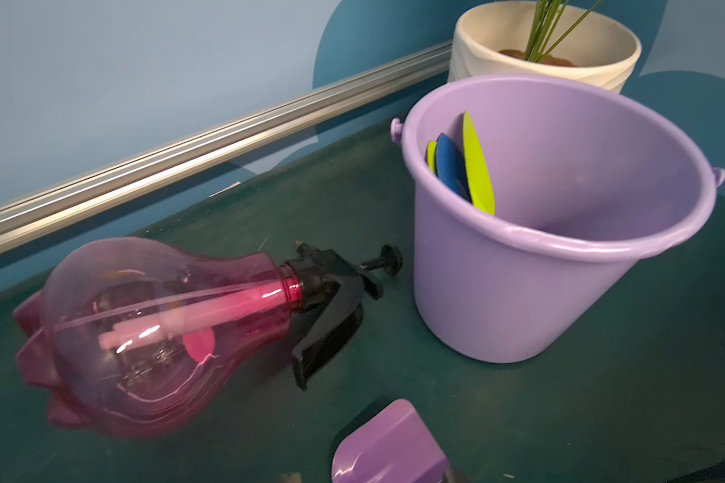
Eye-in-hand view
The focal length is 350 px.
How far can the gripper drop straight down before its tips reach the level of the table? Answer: 8.1 inches
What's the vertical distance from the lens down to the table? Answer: 12.3 inches
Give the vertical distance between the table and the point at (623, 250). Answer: 6.8 inches
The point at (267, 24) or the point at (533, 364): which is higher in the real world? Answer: The point at (267, 24)
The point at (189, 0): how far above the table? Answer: 7.5 inches
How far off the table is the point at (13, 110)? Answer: 5.5 inches
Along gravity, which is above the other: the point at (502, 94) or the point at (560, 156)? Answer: The point at (502, 94)
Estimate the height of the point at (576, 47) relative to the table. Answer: 5.4 inches
